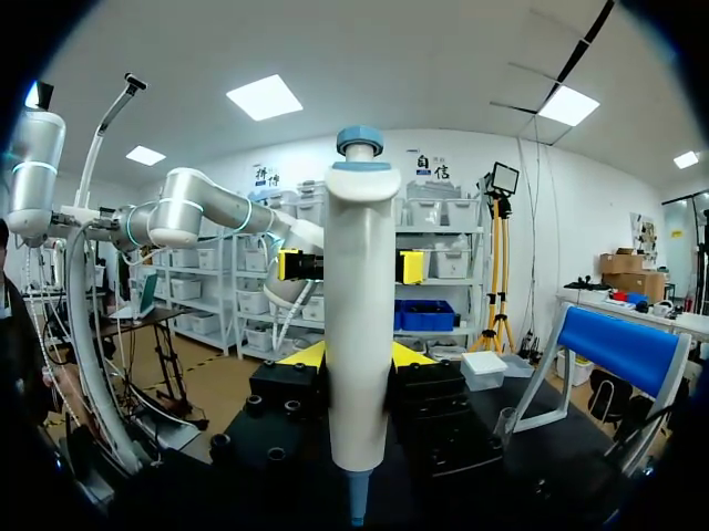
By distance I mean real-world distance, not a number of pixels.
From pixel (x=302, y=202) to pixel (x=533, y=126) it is 2.7 m.
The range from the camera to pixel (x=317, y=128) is 2.4 m.
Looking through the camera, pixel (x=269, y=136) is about 2.5 m away.
